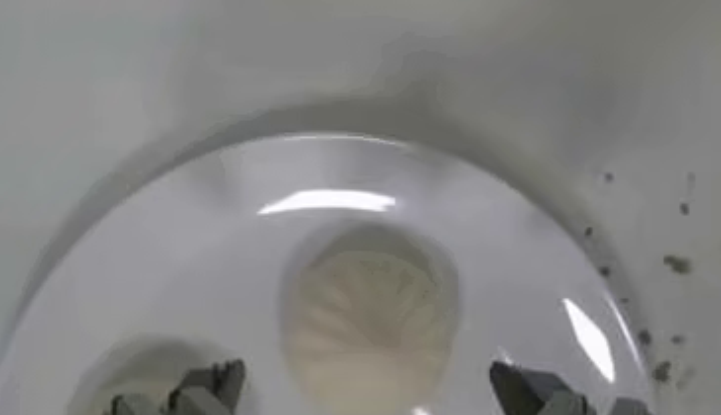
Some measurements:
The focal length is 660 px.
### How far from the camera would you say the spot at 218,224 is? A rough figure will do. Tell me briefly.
The estimated depth of the spot at 218,224 from the camera is 12 inches.

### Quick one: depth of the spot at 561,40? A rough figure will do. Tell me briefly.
The distance from the camera to the spot at 561,40 is 14 inches.

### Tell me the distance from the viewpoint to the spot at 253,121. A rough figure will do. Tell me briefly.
Looking through the camera, the spot at 253,121 is about 13 inches away.

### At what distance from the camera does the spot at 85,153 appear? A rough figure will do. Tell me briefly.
The distance from the camera to the spot at 85,153 is 12 inches.

